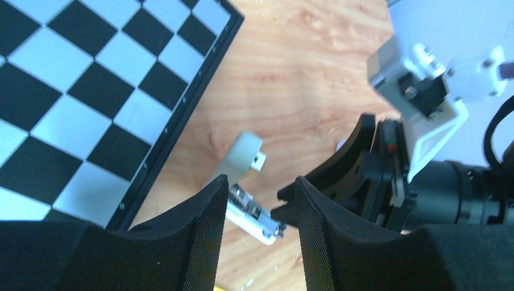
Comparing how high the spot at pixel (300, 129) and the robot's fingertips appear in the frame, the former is higher.
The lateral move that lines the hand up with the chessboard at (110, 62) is 12.3 cm to the left.
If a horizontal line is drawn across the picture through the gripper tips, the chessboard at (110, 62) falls above it.
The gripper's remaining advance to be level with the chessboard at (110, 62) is 10.3 cm.
